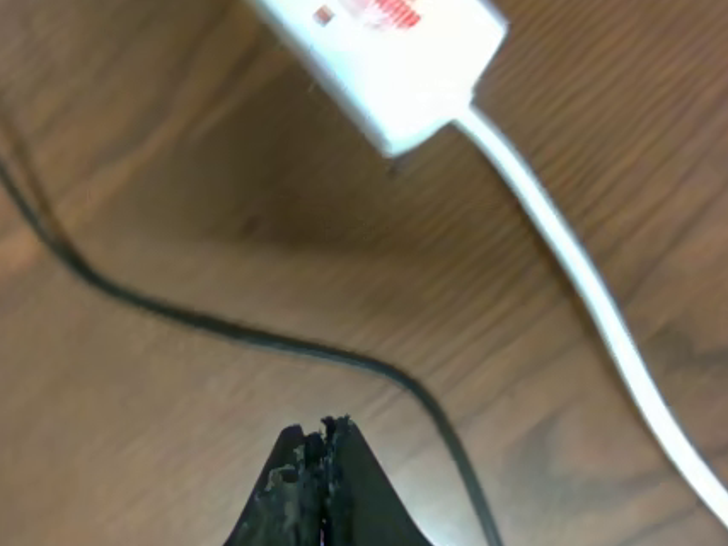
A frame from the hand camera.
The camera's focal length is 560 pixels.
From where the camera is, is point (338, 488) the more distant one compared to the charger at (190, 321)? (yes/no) No
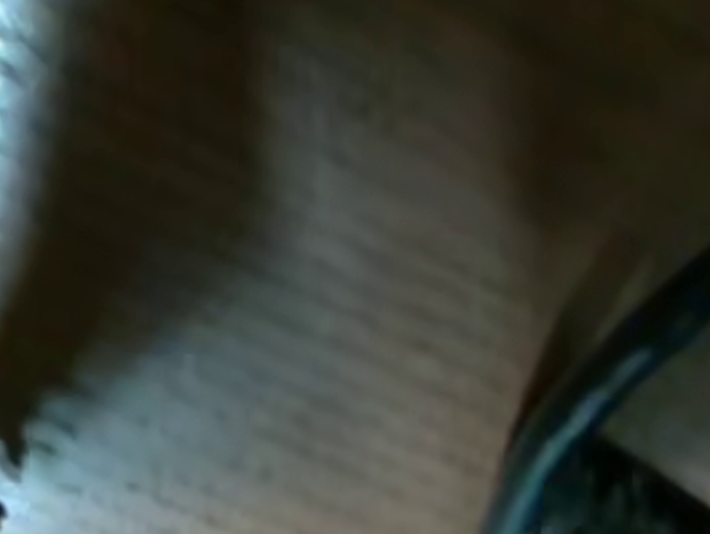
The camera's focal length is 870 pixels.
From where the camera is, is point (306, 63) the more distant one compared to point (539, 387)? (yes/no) No
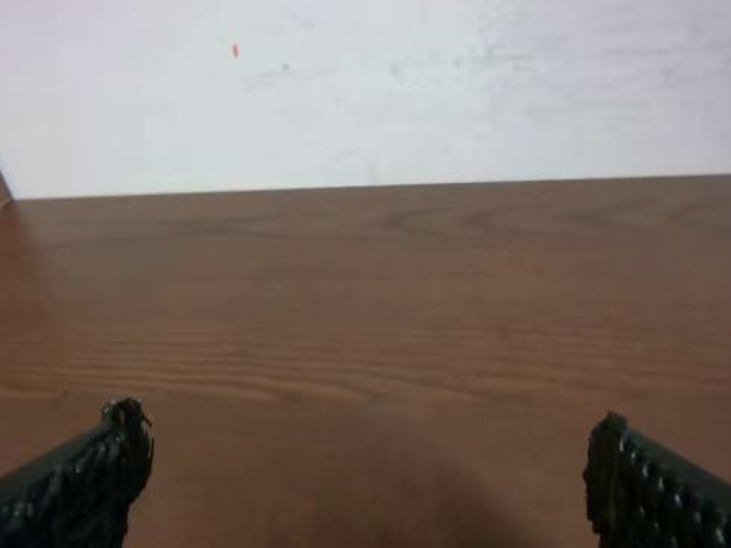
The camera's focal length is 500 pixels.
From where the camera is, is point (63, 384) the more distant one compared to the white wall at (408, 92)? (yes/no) No
